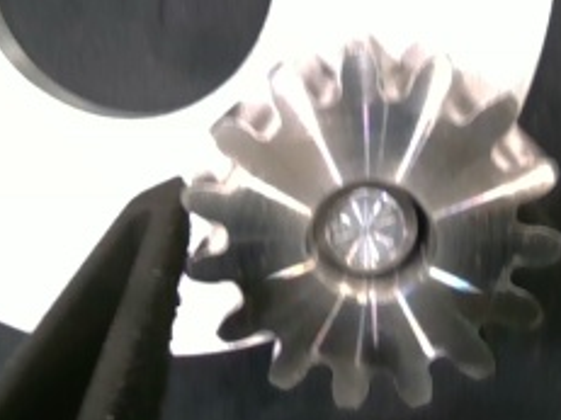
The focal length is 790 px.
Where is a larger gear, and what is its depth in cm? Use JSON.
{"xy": [377, 185], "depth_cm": 10.1}
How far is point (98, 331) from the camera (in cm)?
9.6
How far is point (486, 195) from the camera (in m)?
0.101
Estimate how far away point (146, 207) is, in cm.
11.3
